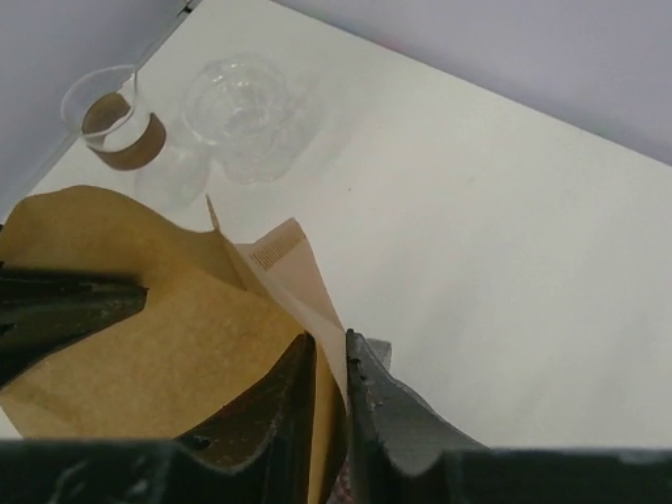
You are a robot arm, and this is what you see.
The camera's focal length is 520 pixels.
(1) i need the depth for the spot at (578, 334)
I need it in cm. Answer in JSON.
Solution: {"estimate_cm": 43.3}
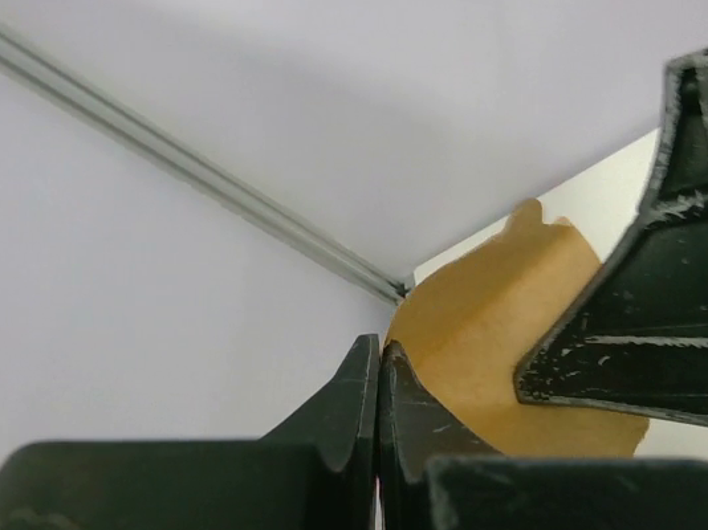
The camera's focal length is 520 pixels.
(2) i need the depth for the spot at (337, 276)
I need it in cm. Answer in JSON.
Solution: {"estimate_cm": 79.7}
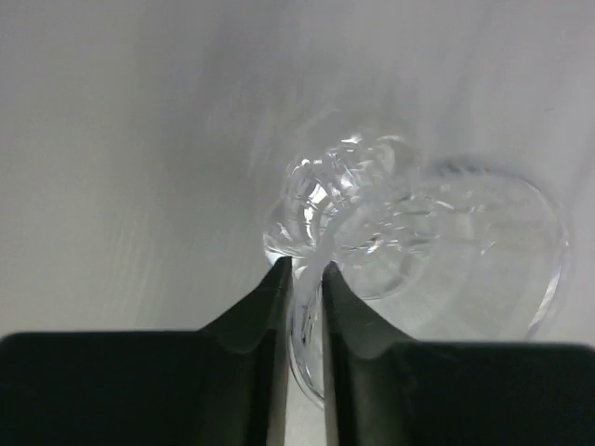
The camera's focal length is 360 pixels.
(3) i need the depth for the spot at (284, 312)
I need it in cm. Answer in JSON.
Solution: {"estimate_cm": 10.1}
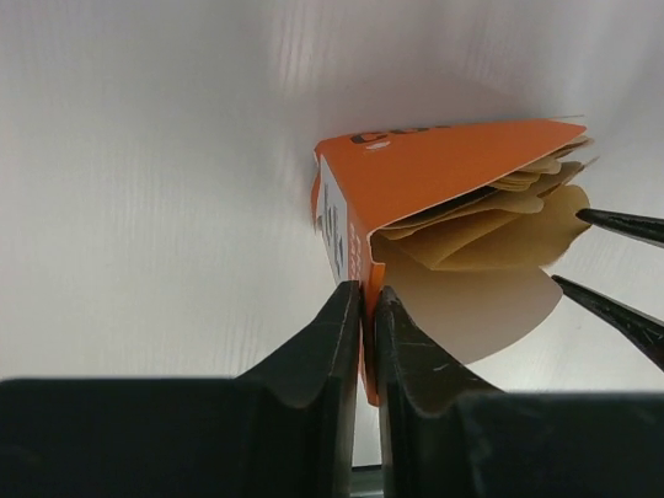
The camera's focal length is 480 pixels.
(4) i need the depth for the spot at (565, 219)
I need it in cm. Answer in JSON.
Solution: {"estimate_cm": 20.4}
